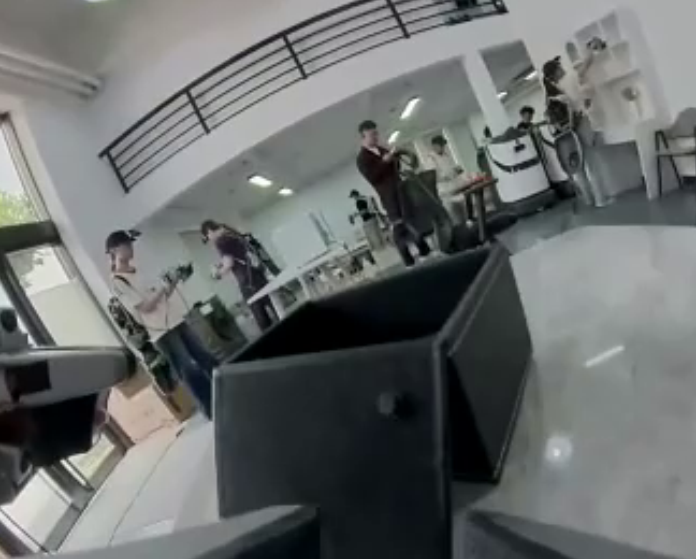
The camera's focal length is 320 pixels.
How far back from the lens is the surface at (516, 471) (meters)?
Around 0.14 metres
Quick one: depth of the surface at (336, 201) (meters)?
Around 7.35 metres
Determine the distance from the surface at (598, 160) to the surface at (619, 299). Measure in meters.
Around 3.84 metres
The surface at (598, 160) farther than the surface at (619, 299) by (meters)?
Around 2.67 metres
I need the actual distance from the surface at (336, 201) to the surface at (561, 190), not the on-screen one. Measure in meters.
Around 4.75 metres
